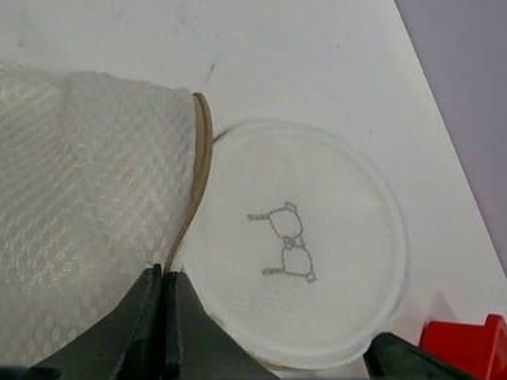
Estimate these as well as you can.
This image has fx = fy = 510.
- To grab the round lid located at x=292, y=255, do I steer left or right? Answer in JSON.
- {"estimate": "right"}
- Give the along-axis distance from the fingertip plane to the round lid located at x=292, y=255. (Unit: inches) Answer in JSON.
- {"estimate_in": 4.5}
